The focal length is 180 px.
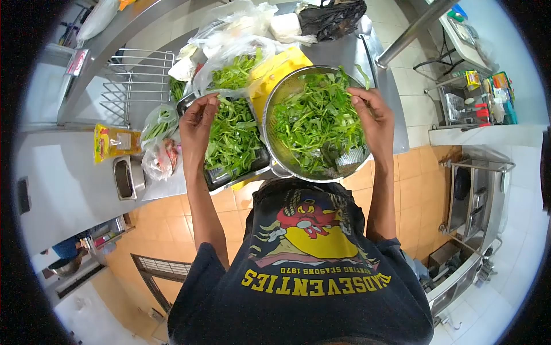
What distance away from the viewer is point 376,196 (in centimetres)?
33.3

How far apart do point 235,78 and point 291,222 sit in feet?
1.328

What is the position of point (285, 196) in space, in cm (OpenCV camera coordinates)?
(0.0, 6.2, 43.8)

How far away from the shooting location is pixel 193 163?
281 mm

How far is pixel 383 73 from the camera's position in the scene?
1.624 ft

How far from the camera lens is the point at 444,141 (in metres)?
1.217

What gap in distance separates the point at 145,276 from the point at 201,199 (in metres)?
2.902

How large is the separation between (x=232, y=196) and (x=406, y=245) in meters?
1.790

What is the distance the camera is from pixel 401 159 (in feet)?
4.409

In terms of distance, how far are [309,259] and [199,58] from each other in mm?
707

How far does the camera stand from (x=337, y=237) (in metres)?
0.293

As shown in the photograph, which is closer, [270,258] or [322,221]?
[270,258]

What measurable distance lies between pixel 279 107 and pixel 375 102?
0.912 ft

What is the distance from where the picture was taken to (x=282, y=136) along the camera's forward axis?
489 millimetres

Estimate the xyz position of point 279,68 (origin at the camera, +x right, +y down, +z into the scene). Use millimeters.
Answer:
(-21, -327, 492)

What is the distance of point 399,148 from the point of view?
520mm

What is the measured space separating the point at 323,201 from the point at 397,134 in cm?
37.2

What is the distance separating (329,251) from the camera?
0.838 ft

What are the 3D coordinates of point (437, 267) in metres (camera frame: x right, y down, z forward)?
(1.631, 1.027, 1.133)
